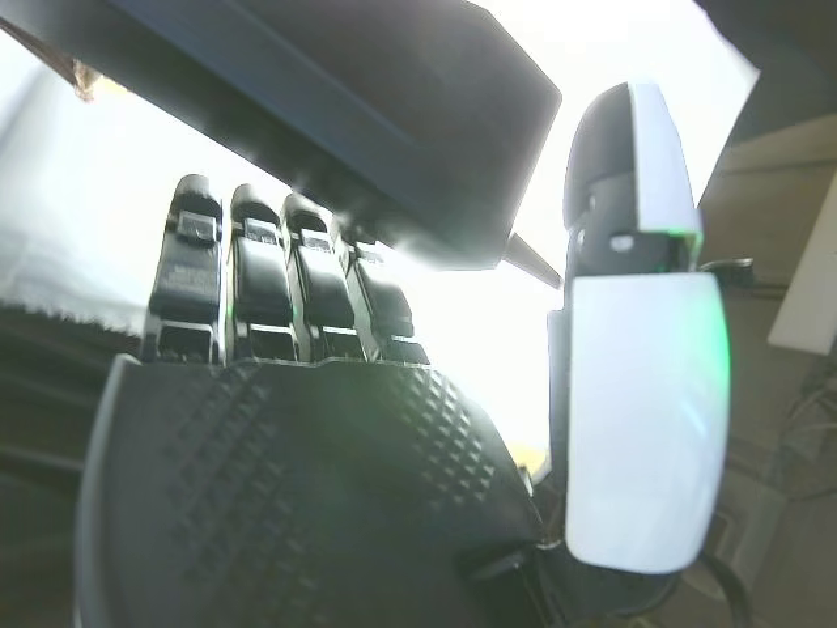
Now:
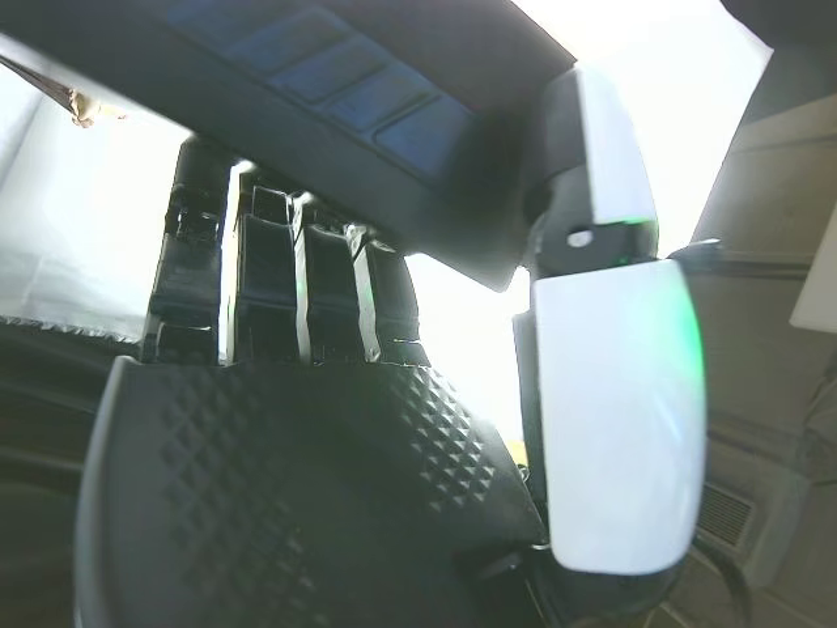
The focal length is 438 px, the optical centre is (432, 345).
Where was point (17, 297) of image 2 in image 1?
[3, 278]
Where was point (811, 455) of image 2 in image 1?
[787, 471]
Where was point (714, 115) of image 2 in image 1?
[703, 133]
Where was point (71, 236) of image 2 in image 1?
[63, 217]
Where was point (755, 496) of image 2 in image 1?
[732, 511]
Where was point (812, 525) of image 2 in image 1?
[787, 540]
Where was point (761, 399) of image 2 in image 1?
[739, 415]
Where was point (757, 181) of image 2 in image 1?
[739, 203]
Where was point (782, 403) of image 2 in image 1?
[760, 420]
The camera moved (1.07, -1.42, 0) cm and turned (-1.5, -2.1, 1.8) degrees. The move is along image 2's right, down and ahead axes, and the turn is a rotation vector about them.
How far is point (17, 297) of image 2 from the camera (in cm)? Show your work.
Match in image 1: (3, 278)
Lens distortion: too large to triangulate
Depth by eye ≈ 37.3 cm
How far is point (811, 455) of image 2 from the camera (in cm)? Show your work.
Match in image 1: (787, 471)
Lens distortion: too large to triangulate
Depth by eye ≈ 147.3 cm
